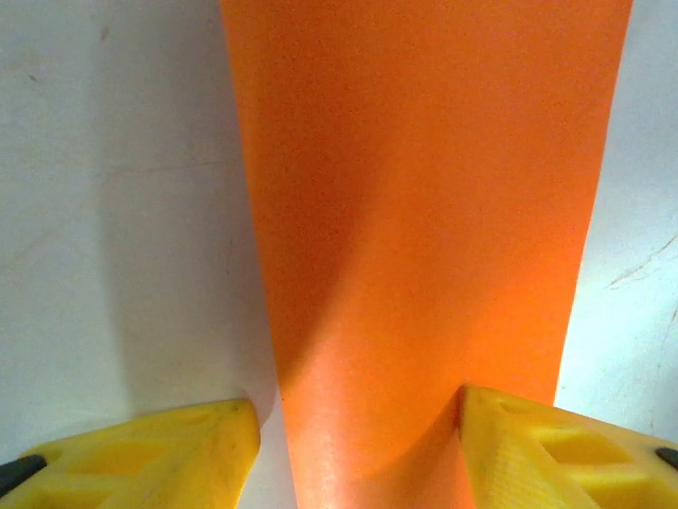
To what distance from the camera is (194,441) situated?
0.069 m

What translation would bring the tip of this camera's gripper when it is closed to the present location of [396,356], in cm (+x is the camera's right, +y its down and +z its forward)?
(1.2, -1.1, 0.2)

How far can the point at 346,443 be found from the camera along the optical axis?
0.329ft

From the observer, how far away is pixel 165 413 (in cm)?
8.0

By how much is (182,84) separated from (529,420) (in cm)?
8.0

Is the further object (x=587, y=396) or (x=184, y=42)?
(x=587, y=396)

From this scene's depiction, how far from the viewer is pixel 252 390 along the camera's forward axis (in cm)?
8.8

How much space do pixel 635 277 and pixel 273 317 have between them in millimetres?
114

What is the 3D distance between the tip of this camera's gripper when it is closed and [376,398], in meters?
0.008

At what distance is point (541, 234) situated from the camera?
102 millimetres

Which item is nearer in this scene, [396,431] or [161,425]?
[161,425]

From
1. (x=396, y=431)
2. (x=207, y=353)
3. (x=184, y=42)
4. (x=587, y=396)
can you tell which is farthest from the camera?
(x=587, y=396)

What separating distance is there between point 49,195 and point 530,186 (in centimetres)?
9.3

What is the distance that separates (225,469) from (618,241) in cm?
11.7

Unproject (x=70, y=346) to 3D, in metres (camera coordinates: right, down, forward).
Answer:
(-0.046, 0.016, 0.070)

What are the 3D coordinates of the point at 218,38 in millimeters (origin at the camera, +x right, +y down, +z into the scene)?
(-18, -32, 62)

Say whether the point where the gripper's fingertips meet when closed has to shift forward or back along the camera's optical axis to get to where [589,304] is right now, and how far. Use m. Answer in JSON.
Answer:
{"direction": "forward", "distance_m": 0.030}

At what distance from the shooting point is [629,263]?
0.407ft

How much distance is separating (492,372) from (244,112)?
0.301 feet

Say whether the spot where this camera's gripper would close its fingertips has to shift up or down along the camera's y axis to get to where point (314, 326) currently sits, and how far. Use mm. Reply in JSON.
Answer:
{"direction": "up", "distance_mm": 20}

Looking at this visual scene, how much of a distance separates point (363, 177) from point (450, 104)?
0.022 m

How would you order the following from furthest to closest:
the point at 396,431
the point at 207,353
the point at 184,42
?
the point at 396,431 → the point at 207,353 → the point at 184,42

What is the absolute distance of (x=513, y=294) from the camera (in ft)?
0.347

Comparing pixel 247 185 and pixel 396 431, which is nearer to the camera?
pixel 247 185

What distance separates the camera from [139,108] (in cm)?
6.1

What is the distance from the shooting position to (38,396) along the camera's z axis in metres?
0.071

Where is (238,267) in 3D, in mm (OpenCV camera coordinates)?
(-19, 3, 77)
